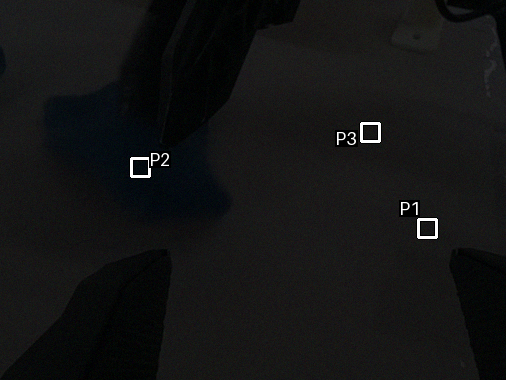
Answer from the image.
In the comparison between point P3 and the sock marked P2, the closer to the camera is the sock marked P2.
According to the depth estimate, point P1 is 24.4 cm from the camera.
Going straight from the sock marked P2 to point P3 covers 17.3 cm.
